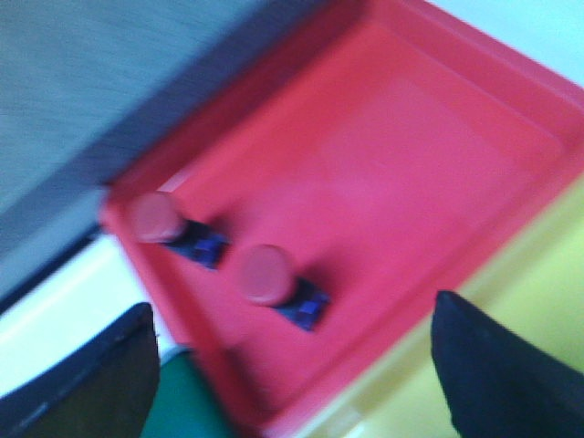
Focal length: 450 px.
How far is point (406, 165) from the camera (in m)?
0.351
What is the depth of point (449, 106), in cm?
36.1
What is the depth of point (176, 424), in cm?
25.3
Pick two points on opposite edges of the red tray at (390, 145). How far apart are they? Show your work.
True size ≈ 31.5 cm
Edges: (173, 333), (503, 46)
Size in the image = √((503 − 173)² + (333 − 46)²) = 437 px
